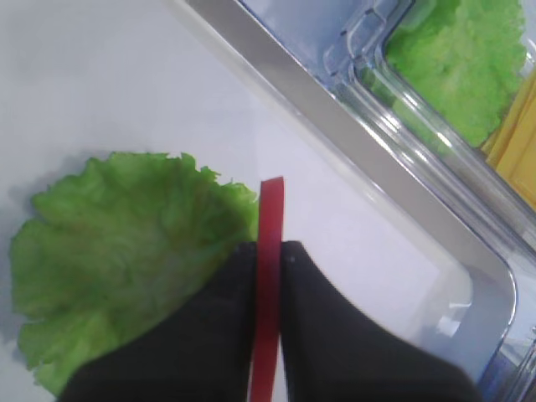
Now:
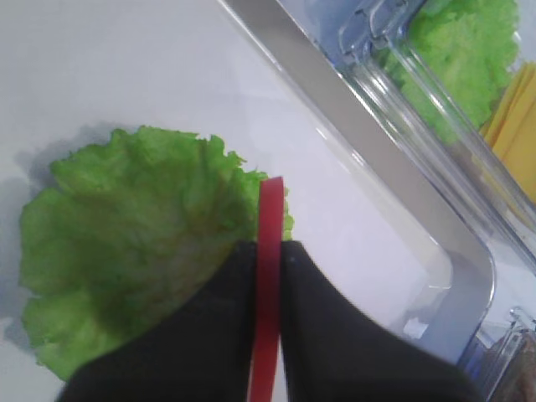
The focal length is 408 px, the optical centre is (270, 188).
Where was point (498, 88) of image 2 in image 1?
[508, 94]
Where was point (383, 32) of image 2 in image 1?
[362, 51]
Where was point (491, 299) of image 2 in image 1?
[513, 315]
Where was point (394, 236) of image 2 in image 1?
[405, 252]
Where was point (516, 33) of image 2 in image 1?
[524, 35]
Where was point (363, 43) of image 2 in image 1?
[348, 63]
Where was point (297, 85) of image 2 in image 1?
[293, 107]
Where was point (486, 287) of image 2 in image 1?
[508, 304]
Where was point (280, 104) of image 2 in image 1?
[276, 126]
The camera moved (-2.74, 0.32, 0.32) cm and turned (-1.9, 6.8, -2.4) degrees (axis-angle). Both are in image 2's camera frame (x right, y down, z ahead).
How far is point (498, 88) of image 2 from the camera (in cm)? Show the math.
Match in image 1: (508, 94)
Lens distortion: small
With the camera's turn undone = (508, 94) rotated by (1.9, -6.8, 2.4) degrees = (452, 94)
Parallax in x = 452 - 498 = -46 px
Pixels from centre = 452 - 270 = 182 px
Depth = (focal length × move right - pixels from centre × move ahead) / parallax = (408 × (-2.74) - 182 × 0.32) / (-46) = (-1117.92 - 58.24) / (-46) = -1176.16 / (-46) = 25.6 cm
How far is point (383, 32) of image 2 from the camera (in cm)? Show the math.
Match in image 1: (362, 51)
Lens distortion: small
With the camera's turn undone = (362, 51) rotated by (1.9, -6.8, 2.4) degrees = (319, 42)
Parallax in x = 319 - 383 = -64 px
Pixels from centre = 319 - 270 = 49 px
Depth = (focal length × move right - pixels from centre × move ahead) / parallax = (408 × (-2.74) - 49 × 0.32) / (-64) = (-1117.92 - 15.68) / (-64) = -1133.6 / (-64) = 17.7 cm
